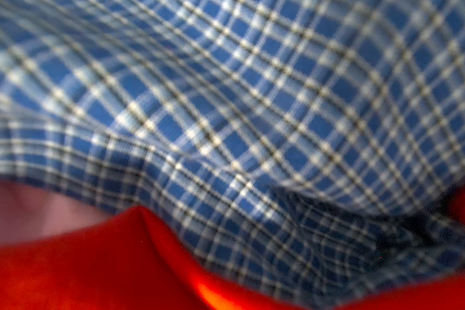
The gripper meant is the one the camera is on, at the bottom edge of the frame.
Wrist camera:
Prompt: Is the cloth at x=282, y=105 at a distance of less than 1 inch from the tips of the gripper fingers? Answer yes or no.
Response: no

